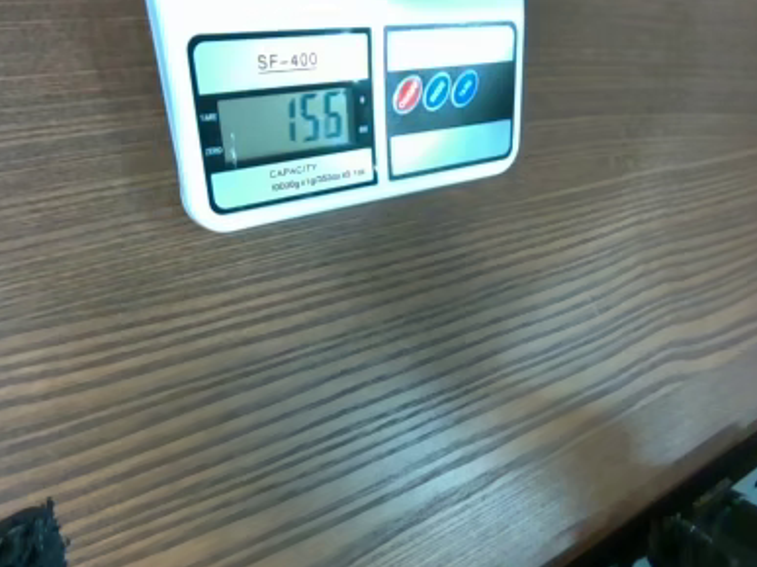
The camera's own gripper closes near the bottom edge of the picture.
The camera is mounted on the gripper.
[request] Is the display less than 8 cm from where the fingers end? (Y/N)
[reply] N
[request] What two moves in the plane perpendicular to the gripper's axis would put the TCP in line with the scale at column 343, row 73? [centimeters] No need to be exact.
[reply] It's 1 cm to the left and 5 cm up.
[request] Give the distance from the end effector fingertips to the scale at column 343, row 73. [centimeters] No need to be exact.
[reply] The scale is 17 cm away.
